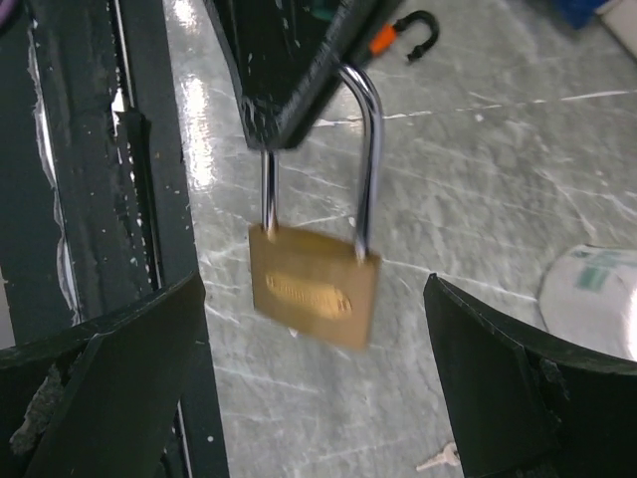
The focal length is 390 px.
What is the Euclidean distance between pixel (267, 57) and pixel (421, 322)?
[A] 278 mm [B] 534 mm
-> A
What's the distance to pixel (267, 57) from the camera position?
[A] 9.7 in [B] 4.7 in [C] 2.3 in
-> B
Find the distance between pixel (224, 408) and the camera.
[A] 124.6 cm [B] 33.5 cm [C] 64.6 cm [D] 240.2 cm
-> B
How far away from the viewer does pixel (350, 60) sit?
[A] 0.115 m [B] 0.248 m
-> A
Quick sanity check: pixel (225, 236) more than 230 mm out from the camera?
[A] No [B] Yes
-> B
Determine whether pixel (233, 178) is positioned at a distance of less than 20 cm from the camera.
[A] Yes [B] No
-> B
